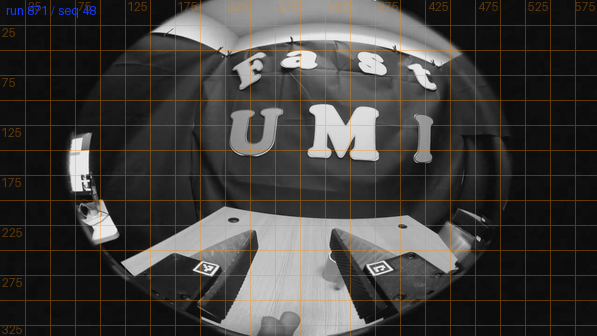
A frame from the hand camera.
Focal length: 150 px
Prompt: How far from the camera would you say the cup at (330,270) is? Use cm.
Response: 26.6 centimetres

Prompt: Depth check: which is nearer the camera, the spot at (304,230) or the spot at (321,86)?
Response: the spot at (304,230)

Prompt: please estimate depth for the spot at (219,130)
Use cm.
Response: 69.1 centimetres

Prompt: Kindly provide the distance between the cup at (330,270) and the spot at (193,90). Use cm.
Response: 109.1 centimetres

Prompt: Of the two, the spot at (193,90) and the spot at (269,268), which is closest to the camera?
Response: the spot at (269,268)

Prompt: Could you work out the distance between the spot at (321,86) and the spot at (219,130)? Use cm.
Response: 59.0 centimetres

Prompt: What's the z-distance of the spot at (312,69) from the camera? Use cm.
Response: 63.1 centimetres

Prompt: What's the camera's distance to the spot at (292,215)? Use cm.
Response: 71.2 centimetres

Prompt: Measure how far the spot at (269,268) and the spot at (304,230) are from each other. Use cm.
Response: 25.6 centimetres

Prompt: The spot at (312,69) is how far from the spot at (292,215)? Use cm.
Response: 89.4 centimetres

